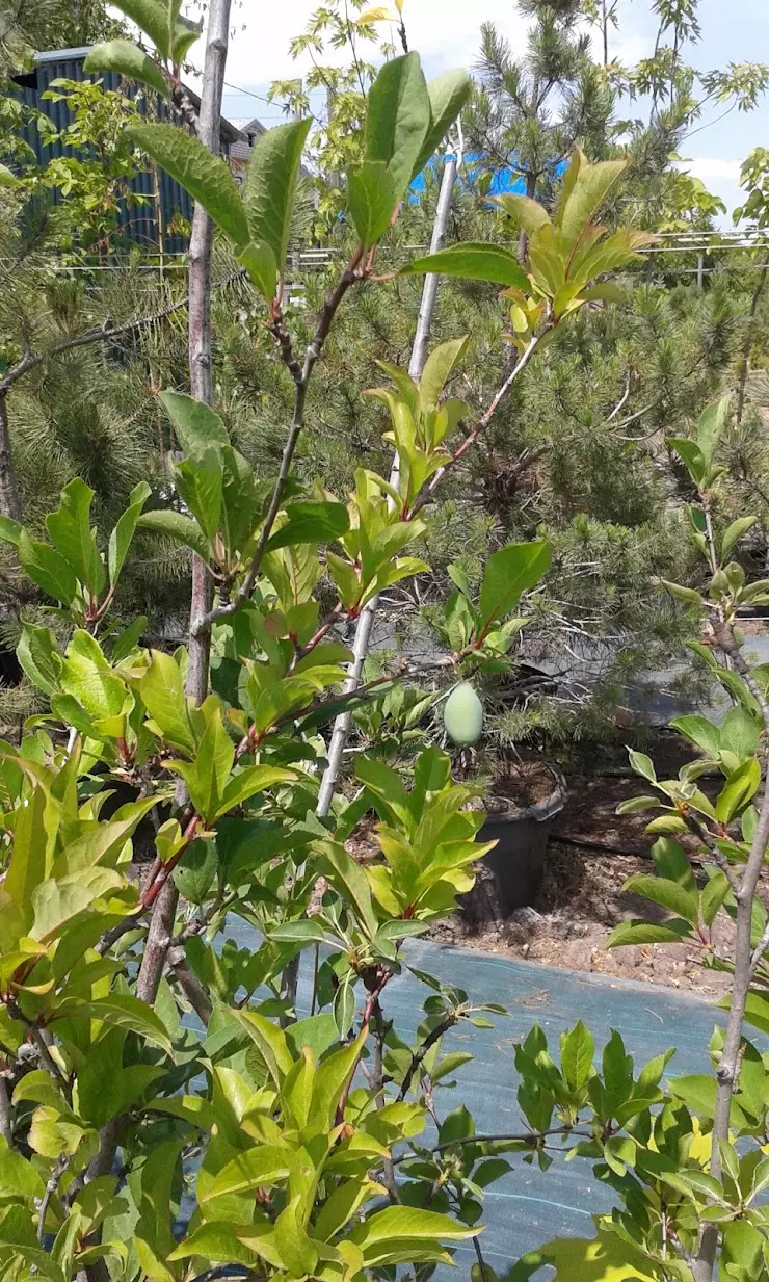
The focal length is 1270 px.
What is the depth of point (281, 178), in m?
0.730
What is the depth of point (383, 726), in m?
1.039
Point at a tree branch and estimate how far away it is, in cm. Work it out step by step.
Pixel: (289, 445)
Edge pixels: (204, 633), (358, 249)
Size in the image = sqrt((358 - 204)**2 + (633 - 249)**2) = 414 px
True size ~ 24.0 cm
Distance = focal length * true size / size in the image = 1270 * 24.0 / 414 = 73.6 cm
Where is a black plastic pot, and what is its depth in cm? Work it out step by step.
Pixel: (514, 858)
Edge pixels: (478, 924), (559, 772)
Size in the image = sqrt((559 - 478)**2 + (924 - 772)**2) = 172 px
True size ~ 31.7 cm
Distance = focal length * true size / size in the image = 1270 * 31.7 / 172 = 234.1 cm
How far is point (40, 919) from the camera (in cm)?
72.6
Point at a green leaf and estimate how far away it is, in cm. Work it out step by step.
Pixel: (274, 186)
Edge pixels: (279, 273), (282, 125)
Size in the image = sqrt((282 - 279)**2 + (273 - 125)**2) = 148 px
True size ~ 8.6 cm
Distance = focal length * true size / size in the image = 1270 * 8.6 / 148 = 73.8 cm
